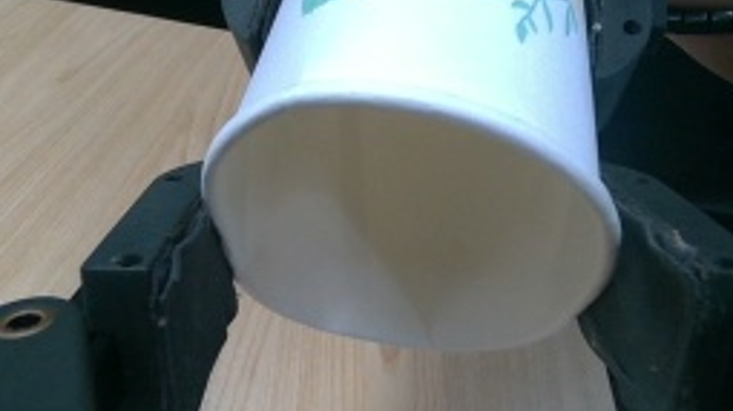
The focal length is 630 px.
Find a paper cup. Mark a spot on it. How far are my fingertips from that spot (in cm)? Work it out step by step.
Where the fingertips would meet: at (417, 226), depth ≈ 11.2 cm
Paper cup: at (409, 202), depth ≈ 8.2 cm
Forward = object depth − fingertip depth = 8.2 − 11.2 = -3.0 cm
Right of the fingertips ≈ -0.4 cm
Down from the fingertips ≈ -0.4 cm
Straight-line distance = √(forward² + right² + down²) = √((-3.0)² + (-0.4)² + (-0.4)²) = 3.1 cm
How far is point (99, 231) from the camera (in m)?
0.30
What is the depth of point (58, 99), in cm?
38.6
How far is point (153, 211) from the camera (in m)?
0.09
